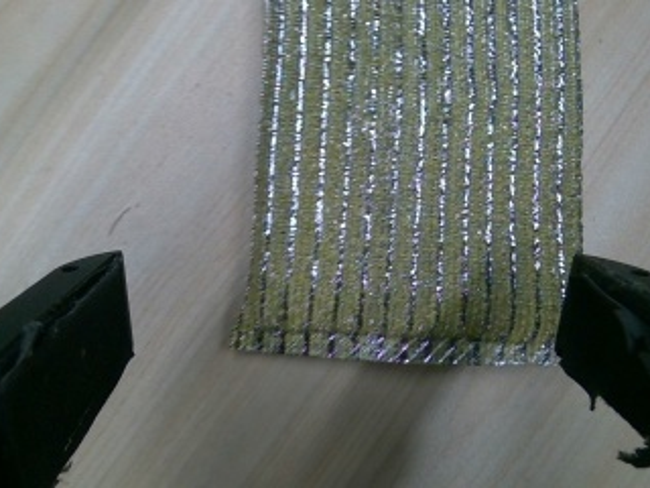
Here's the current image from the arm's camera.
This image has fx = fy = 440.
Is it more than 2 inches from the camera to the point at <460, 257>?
yes
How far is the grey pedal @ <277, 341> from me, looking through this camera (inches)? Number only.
not in view
